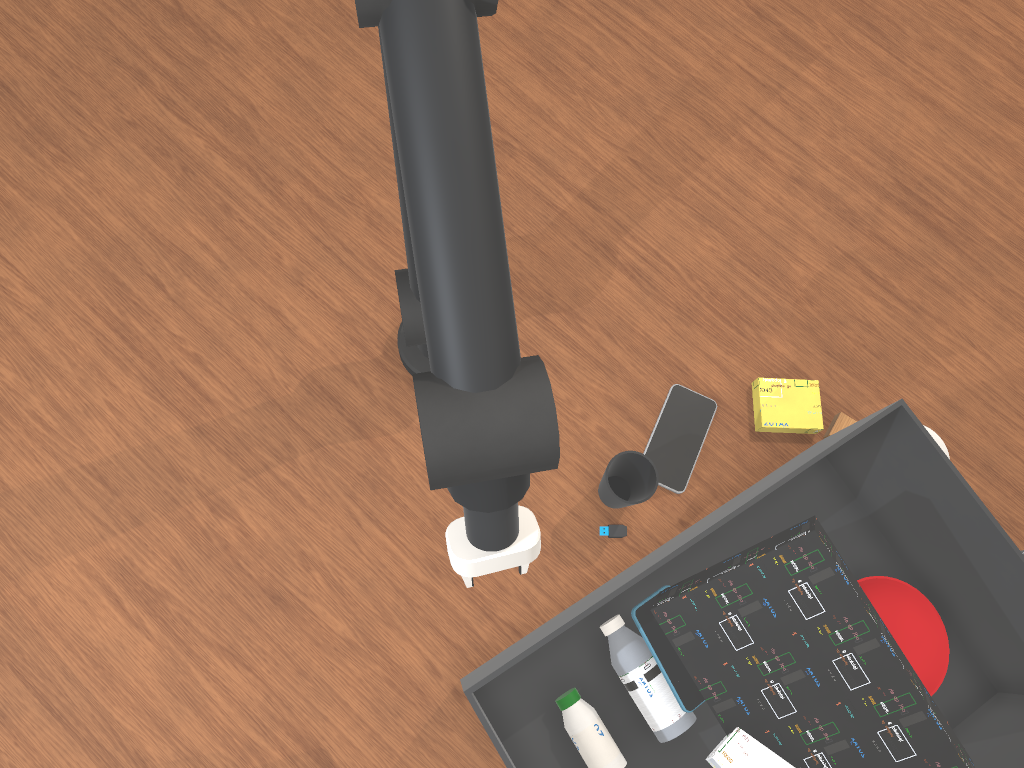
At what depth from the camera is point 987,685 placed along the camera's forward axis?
3.408 ft

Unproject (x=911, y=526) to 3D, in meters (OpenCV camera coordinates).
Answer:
(0.521, 0.186, 1.021)

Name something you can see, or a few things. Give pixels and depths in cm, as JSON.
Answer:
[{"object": "cup", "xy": [628, 480], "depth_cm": 107.6}]

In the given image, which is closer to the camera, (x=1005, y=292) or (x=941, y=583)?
(x=941, y=583)

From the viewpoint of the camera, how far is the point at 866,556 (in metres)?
1.08

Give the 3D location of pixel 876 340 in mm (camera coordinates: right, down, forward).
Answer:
(552, -66, 1184)

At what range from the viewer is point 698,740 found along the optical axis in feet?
3.25

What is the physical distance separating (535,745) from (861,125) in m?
1.09

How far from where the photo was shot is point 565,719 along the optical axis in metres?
0.96

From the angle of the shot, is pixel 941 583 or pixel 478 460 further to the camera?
pixel 941 583

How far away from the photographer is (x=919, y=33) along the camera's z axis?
137.3cm

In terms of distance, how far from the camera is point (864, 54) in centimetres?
134.9

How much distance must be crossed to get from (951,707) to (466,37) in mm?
1020

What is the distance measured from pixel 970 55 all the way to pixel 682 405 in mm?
859

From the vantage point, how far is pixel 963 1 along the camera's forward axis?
4.604 feet

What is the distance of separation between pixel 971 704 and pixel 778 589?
0.43m

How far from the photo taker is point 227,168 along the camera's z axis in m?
1.19

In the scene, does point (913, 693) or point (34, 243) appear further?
point (34, 243)
